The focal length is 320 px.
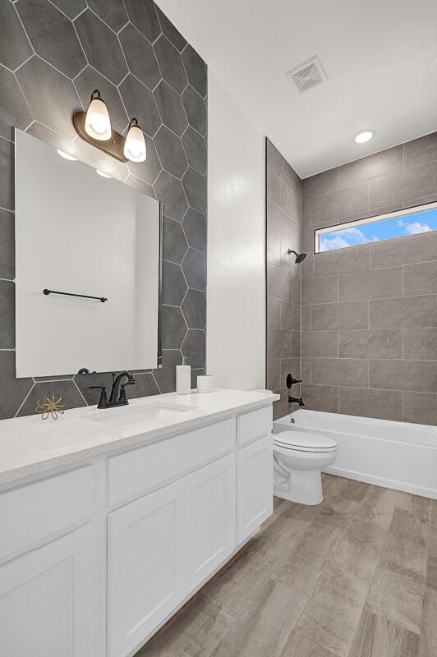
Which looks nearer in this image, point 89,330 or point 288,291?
point 89,330

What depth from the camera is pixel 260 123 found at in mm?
2863

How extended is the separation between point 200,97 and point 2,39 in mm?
1323

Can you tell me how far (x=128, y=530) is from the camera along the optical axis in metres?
1.03

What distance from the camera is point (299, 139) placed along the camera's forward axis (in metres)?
3.05

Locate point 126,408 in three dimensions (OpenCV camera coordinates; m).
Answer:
(-0.43, 0.37, 1.51)

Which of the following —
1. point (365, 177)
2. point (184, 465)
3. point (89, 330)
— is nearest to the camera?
point (184, 465)

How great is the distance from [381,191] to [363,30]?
1.47 m

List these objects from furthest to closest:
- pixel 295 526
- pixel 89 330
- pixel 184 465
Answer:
1. pixel 295 526
2. pixel 89 330
3. pixel 184 465

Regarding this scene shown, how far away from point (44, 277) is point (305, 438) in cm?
205

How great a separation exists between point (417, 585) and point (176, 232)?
7.29 ft

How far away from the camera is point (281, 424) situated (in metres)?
2.99

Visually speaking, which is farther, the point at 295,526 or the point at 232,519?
the point at 295,526

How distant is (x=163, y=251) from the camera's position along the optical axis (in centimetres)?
190

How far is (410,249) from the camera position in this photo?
3031mm

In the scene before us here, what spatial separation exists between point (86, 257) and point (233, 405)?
98 centimetres

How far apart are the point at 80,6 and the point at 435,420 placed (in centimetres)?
370

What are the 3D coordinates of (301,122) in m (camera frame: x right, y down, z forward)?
(0.72, -1.79, 2.83)

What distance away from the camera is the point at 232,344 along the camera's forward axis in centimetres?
250

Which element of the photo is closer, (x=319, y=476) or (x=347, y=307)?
(x=319, y=476)

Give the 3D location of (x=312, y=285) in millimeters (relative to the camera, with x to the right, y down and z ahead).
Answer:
(1049, -481, 3617)

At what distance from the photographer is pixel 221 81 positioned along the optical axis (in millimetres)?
2406

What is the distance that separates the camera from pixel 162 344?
1.88m
